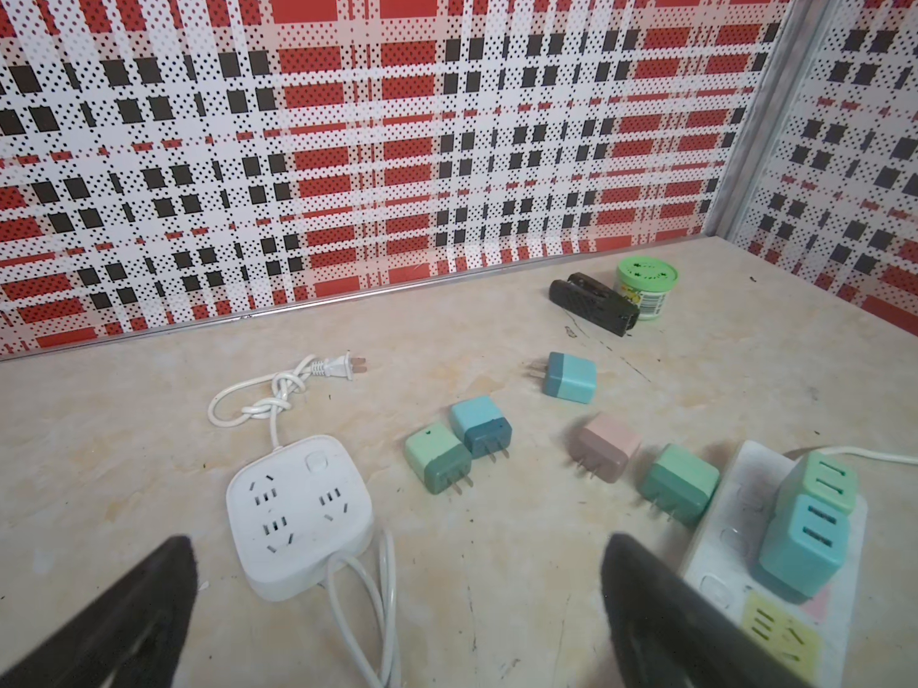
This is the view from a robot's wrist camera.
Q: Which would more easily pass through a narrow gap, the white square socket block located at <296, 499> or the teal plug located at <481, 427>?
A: the teal plug
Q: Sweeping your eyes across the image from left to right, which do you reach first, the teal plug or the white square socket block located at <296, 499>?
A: the white square socket block
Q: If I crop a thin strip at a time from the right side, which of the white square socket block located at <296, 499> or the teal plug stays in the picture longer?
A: the white square socket block
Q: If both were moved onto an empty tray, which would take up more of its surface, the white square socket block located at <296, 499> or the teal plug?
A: the white square socket block
